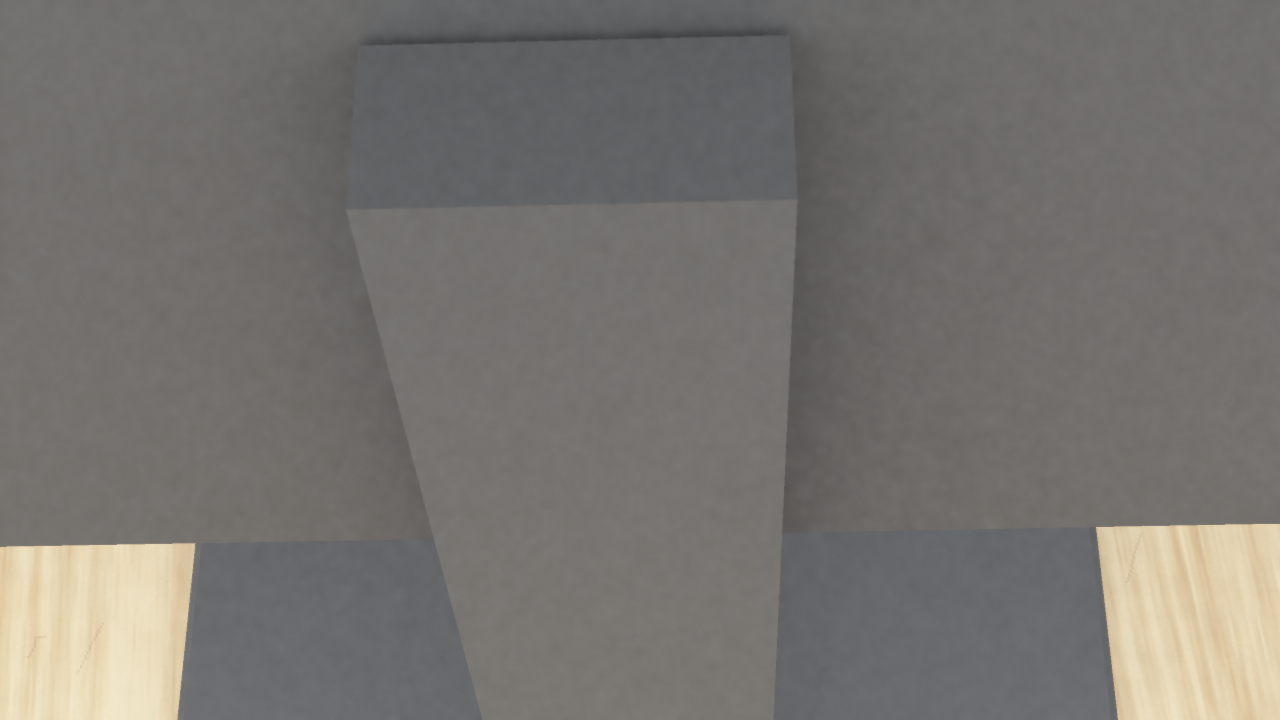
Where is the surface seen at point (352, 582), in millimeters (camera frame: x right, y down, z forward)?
(-69, 54, 548)

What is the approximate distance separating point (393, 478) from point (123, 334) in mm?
63

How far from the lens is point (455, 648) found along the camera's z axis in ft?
1.766

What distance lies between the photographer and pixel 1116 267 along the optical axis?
1.112 ft

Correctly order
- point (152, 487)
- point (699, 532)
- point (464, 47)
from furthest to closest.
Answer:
point (152, 487)
point (699, 532)
point (464, 47)

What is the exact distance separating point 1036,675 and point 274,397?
229mm

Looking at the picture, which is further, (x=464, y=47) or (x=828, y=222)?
(x=828, y=222)

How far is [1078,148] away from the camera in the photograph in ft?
1.023

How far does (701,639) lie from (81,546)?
8.97 inches

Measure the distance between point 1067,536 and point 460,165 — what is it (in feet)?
0.995

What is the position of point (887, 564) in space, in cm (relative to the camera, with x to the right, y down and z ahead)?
(6.0, 4.9, 54.5)

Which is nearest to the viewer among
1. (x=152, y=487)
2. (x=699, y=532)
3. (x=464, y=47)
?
(x=464, y=47)

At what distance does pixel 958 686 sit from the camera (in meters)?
0.529

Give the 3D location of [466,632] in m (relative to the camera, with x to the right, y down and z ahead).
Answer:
(-0.030, 0.047, 0.392)

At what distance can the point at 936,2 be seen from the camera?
0.284m

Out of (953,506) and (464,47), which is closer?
(464,47)

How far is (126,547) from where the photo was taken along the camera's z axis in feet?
1.855

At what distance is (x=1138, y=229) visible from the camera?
33.0 centimetres

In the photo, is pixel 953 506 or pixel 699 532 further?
pixel 953 506

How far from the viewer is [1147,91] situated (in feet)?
0.986

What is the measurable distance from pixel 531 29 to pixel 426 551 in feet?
0.917

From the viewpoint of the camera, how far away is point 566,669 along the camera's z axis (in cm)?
40.7

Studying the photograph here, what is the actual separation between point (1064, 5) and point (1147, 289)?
0.238 ft
